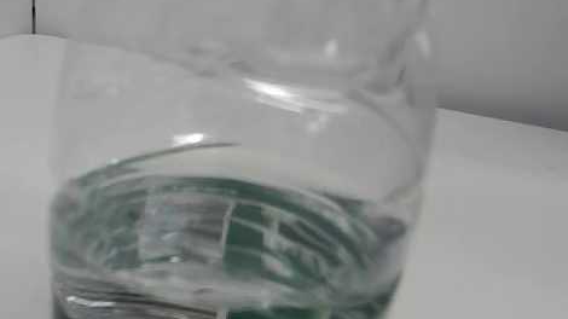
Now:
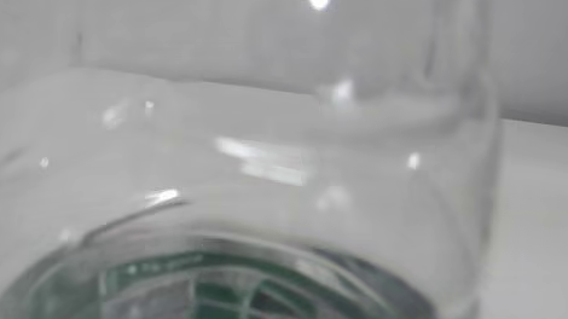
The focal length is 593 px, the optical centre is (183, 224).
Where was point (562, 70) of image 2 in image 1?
[539, 64]
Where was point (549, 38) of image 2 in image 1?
[527, 29]
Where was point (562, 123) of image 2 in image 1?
[535, 120]
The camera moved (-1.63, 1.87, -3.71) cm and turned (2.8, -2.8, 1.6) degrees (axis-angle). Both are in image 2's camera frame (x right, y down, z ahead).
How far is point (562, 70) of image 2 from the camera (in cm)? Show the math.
In image 1: (539, 64)
Lens distortion: small
Without the rotation = (539, 64) rotated by (-2.8, 2.8, -1.6) degrees = (570, 80)
Parallax in y = 80 - 70 = 10 px
Pixels from centre = 80 - 224 = -144 px
Depth = (focal length × move down - pixels from centre × move ahead) / parallax = (593 × 1.87 - (-144) × (-3.71)) / 10 = (1108.91 - 534.24) / 10 = 574.67 / 10 = 57.5 cm
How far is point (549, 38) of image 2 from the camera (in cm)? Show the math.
In image 1: (527, 29)
Lens distortion: small
Without the rotation = (527, 29) rotated by (-2.8, 2.8, -1.6) degrees = (556, 45)
Parallax in x = 556 - 549 = 7 px, too small to triangulate
Depth by eye ≈ 57.1 cm
